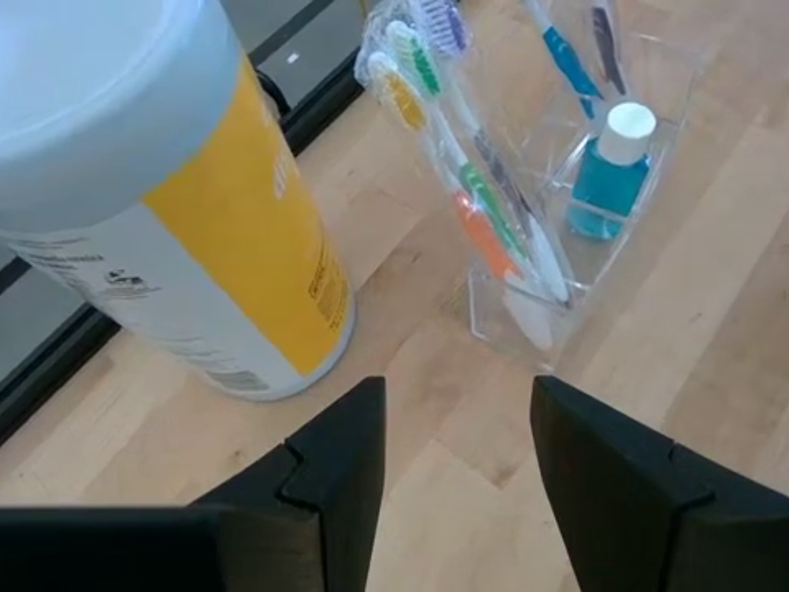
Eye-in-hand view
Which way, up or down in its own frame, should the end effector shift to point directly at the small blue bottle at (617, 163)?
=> up
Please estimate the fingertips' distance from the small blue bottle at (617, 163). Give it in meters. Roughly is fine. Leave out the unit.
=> 0.20
